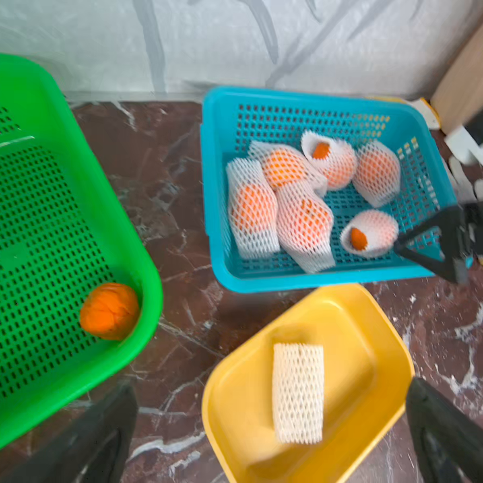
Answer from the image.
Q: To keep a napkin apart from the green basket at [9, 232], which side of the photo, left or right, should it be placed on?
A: Right.
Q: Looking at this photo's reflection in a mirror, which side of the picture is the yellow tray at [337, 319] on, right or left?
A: Left.
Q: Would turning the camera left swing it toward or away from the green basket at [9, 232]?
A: Toward.
